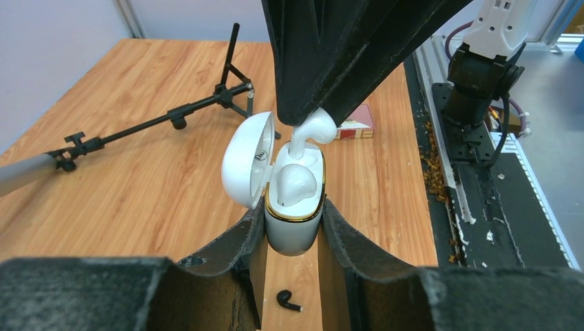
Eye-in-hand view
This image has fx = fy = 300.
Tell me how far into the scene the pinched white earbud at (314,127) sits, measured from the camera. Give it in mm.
127 millimeters from the camera.
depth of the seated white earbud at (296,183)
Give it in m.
That's 0.110 meters.
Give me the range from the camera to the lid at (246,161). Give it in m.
Maybe 0.105 meters.
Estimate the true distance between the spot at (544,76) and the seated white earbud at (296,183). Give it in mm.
roughly 730 millimeters
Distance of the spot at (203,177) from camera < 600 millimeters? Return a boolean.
True
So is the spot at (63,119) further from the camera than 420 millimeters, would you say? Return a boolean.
True
